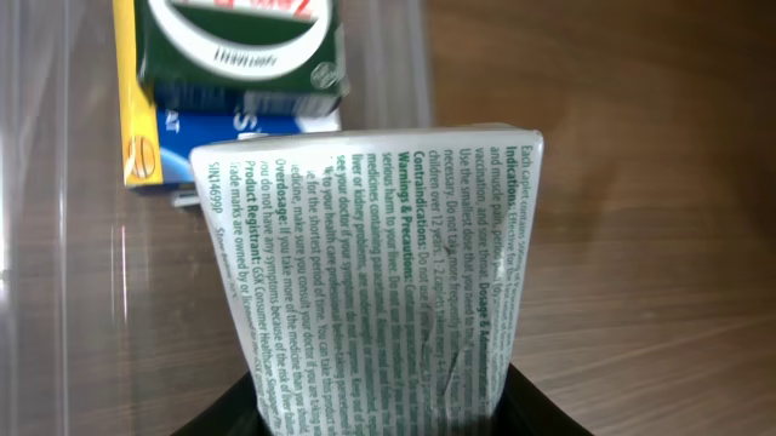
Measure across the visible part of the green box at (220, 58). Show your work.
Real span ~ 6.7 cm
Edge pixels: (138, 58), (343, 58)
Apparent span = 343 - 138 = 205 px
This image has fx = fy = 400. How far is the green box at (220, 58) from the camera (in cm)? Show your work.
Distance = focal length * real span / apparent span = 400 * 6.7 / 205 = 13.1 cm
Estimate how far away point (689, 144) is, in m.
0.39
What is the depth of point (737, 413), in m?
0.37
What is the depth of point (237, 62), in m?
0.13
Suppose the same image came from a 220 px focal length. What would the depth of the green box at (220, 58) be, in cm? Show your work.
Distance = focal length * real span / apparent span = 220 * 6.7 / 205 = 7.2 cm
